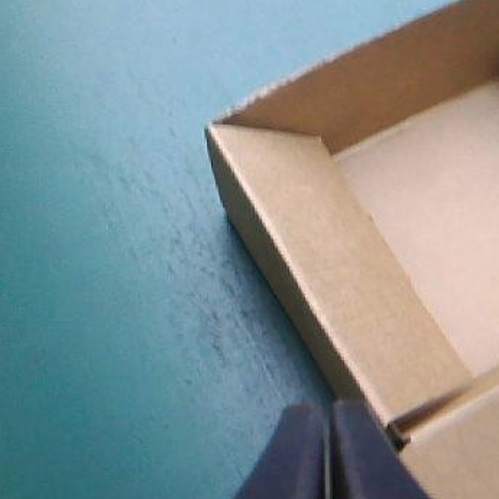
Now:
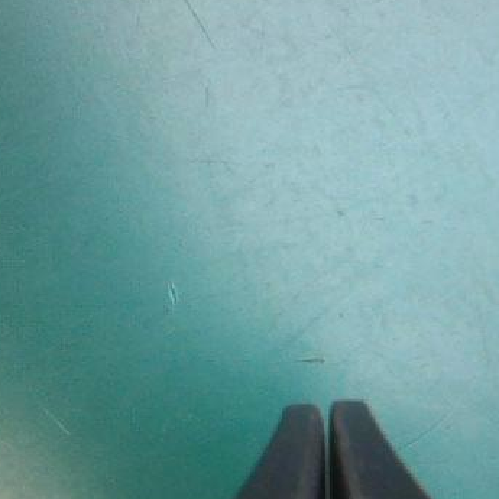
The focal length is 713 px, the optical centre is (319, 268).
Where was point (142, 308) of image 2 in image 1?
out of view
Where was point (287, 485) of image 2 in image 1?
on the gripper
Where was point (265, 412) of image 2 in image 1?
out of view
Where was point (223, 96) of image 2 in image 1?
out of view
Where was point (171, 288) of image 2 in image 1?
out of view
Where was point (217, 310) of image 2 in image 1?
out of view
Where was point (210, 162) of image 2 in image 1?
out of view
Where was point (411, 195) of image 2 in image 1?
out of view
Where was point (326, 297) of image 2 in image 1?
out of view
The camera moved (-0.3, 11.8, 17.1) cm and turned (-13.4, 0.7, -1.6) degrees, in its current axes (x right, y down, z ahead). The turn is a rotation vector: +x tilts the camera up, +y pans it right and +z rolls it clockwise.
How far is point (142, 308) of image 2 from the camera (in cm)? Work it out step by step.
Same point in image 1: out of view, so can't triangulate
Depth ≈ 24.0 cm
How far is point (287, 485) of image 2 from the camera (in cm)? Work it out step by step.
Same point in image 1: it moves with the camera, so can't triangulate
Depth ≈ 8.9 cm
